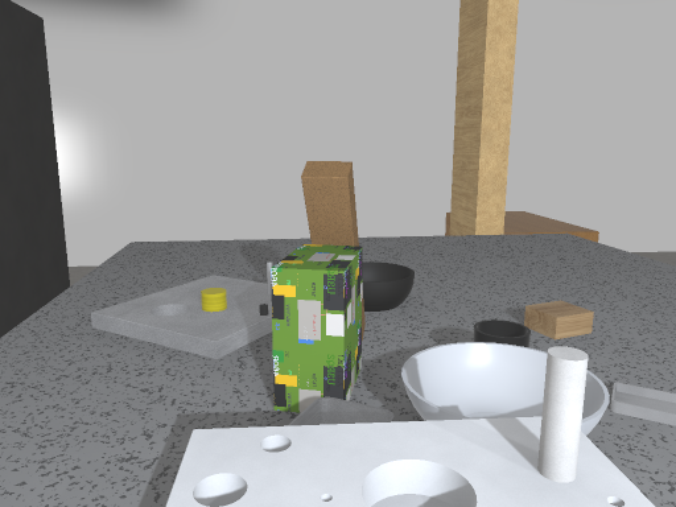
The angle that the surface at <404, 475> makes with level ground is 90 degrees.
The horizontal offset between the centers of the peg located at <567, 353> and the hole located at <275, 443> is 13.5 cm.
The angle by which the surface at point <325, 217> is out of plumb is 29 degrees.
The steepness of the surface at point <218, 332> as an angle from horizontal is 1 degree.
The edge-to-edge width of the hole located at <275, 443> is 1.6 cm.
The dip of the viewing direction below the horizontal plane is 12 degrees.
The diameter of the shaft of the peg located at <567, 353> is 1.7 cm.
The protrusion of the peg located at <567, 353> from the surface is 5.8 cm.
